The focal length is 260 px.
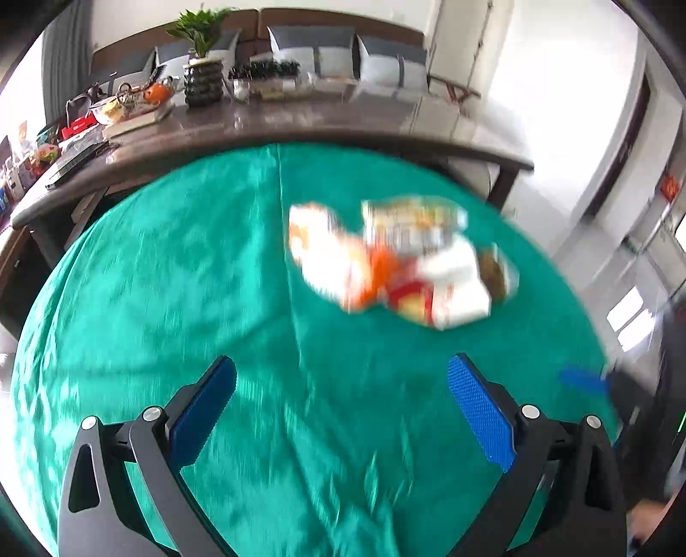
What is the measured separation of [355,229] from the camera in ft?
0.818

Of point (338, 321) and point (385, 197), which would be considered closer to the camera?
point (338, 321)

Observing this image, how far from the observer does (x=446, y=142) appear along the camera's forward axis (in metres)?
0.437

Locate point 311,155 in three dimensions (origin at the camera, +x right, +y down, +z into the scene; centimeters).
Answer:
(-4.5, -18.8, 34.0)

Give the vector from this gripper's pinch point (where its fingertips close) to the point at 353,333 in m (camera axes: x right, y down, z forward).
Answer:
(0.007, -0.004, 0.047)

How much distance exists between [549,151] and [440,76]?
1.615m

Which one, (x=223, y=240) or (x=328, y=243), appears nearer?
(x=328, y=243)

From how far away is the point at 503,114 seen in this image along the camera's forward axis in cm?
180.3

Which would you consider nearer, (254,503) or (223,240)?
(254,503)

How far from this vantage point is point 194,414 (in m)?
0.070

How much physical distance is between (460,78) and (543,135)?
46.53 inches

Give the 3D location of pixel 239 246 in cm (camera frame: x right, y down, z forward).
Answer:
(-9.0, -3.6, 21.4)

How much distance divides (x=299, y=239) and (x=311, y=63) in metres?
1.714

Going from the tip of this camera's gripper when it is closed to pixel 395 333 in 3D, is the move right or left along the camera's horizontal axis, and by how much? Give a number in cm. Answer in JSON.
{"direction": "right", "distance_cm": 3.8}

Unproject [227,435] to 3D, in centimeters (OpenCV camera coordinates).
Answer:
(-6.5, 8.4, 12.1)

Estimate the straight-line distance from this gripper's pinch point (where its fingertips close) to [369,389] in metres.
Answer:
0.040

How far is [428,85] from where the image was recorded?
1534 millimetres

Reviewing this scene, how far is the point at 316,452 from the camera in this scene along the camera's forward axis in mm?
124

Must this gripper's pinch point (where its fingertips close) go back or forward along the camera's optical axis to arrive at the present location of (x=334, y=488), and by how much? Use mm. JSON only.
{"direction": "back", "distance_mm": 20}

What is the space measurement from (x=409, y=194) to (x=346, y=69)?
5.545 ft

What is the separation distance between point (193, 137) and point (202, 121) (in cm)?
9.7

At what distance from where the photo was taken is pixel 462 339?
18.6cm

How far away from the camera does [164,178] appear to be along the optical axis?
0.278 meters

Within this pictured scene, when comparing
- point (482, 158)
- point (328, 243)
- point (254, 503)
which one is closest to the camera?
point (254, 503)

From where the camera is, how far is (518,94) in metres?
1.543

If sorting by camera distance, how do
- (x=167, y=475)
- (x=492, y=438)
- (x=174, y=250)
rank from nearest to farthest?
1. (x=167, y=475)
2. (x=492, y=438)
3. (x=174, y=250)

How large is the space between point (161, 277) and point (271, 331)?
111 mm
